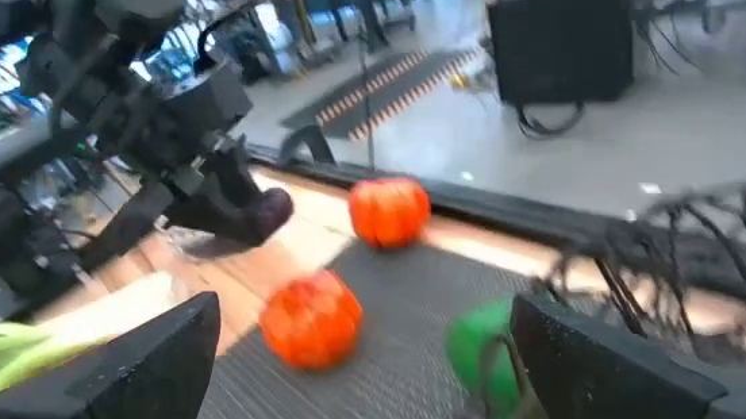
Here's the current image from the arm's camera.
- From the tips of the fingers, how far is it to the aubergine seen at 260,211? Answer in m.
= 0.259
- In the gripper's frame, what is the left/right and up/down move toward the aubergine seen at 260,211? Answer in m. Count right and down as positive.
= [-0.069, 0.052]
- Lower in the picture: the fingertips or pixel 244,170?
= the fingertips
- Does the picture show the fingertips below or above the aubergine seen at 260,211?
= below
